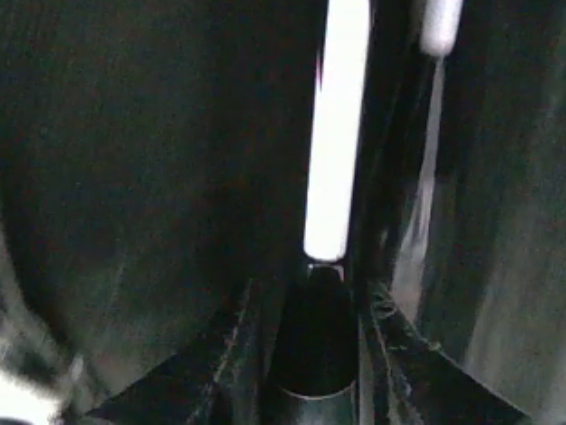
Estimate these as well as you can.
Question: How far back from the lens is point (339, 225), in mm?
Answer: About 126 millimetres

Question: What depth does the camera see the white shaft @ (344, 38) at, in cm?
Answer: About 11.5 centimetres

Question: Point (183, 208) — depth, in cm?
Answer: About 13.1 centimetres

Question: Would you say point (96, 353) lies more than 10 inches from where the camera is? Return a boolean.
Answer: False

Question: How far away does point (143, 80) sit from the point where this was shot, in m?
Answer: About 0.112 metres

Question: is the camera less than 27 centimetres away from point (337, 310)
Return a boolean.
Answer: True

